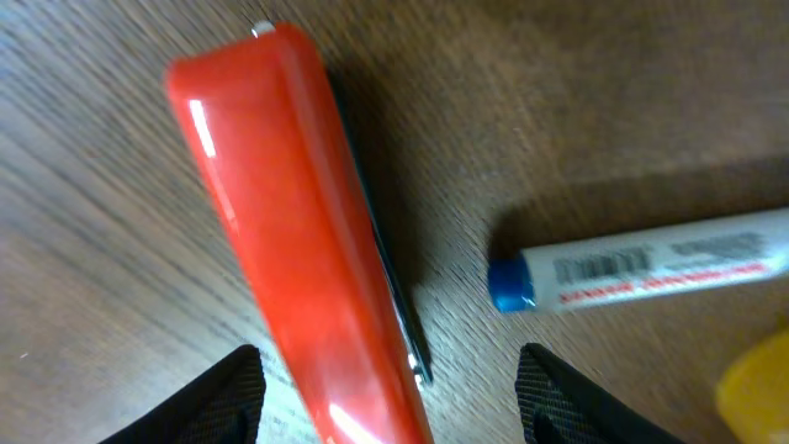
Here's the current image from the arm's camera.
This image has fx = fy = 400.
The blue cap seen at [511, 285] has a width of 1.0 cm.
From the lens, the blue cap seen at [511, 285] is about 9.3 cm away.
